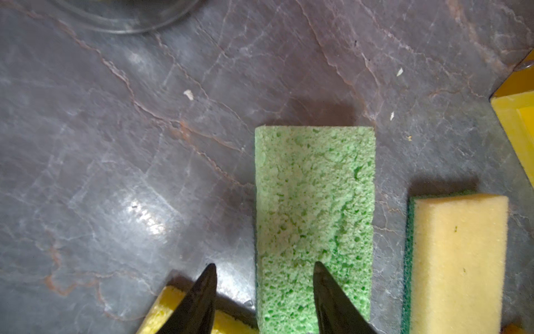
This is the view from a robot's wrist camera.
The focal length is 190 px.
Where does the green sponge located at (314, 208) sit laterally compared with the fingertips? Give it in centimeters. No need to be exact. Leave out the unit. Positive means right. 3
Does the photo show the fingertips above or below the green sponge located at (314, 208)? below
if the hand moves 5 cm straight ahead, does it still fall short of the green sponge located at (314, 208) nope
